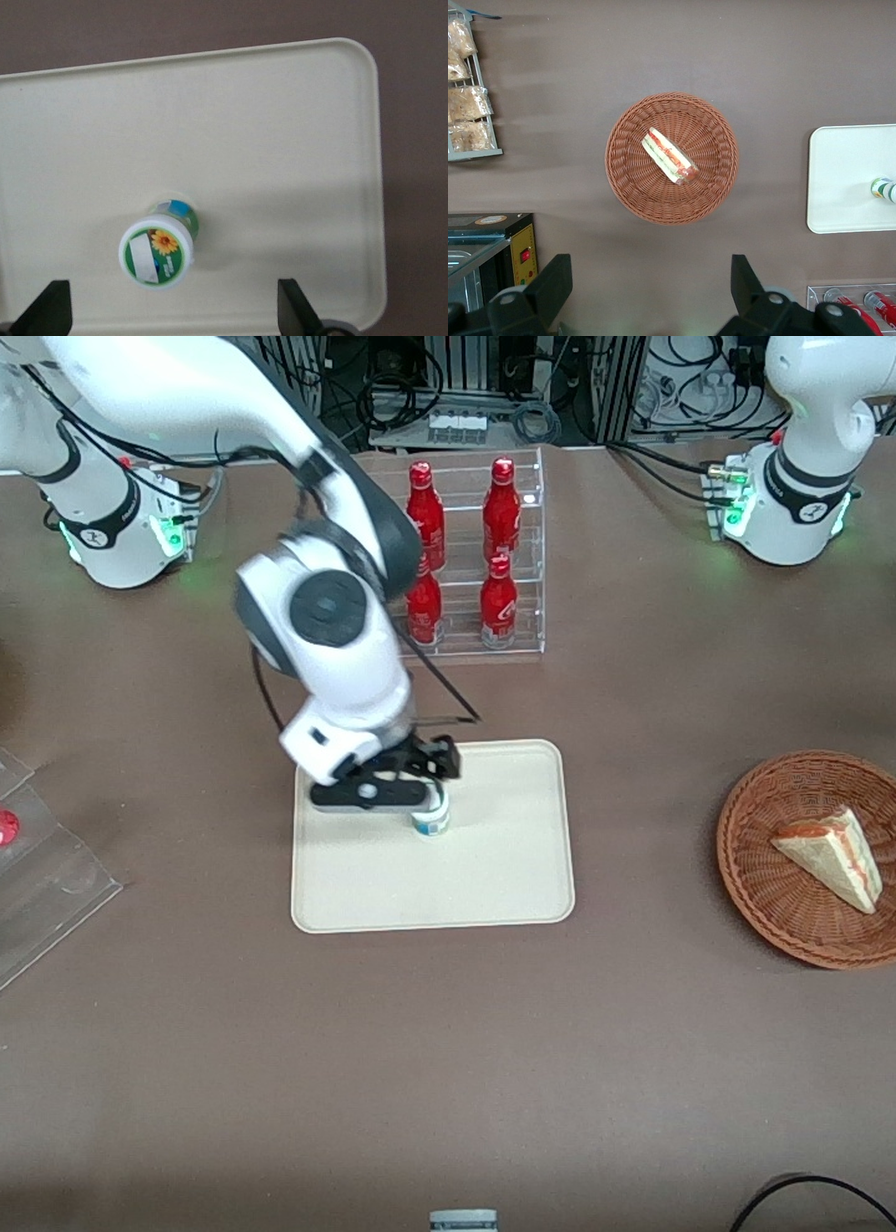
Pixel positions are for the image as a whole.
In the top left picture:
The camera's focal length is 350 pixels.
Q1. the tray located at (285, 133) less than 400 mm from the end effector fingertips
A1. yes

